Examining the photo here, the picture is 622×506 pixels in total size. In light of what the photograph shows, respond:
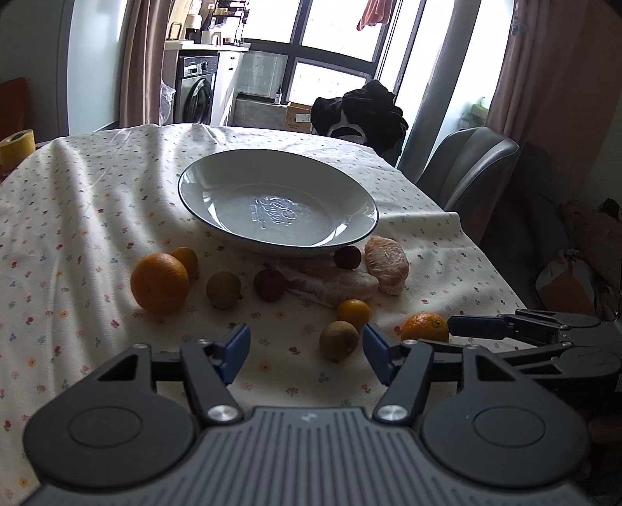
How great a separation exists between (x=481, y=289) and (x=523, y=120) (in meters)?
1.14

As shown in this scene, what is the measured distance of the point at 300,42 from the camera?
7.223ft

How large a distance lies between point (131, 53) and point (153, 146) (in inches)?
36.09

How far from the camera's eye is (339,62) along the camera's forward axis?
2.32 metres

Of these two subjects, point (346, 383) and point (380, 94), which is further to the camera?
point (380, 94)

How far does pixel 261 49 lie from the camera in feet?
7.48

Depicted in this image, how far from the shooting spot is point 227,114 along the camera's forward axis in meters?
2.41

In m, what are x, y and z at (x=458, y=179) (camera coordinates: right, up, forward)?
(0.649, 0.343, 1.085)

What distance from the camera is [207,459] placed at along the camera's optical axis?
0.04 m

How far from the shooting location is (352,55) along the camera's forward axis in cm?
226.4

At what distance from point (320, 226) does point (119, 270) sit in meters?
0.20

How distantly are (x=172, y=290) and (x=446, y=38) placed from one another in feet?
4.85

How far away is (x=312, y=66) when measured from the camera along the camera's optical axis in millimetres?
2411

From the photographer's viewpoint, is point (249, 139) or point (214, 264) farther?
point (249, 139)

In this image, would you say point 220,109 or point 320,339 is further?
point 220,109

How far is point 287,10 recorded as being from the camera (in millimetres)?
2010

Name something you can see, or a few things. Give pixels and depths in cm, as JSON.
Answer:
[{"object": "kiwi", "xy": [339, 341], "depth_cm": 18.6}]

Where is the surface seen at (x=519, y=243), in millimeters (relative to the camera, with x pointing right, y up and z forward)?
(1039, 80, 1137)
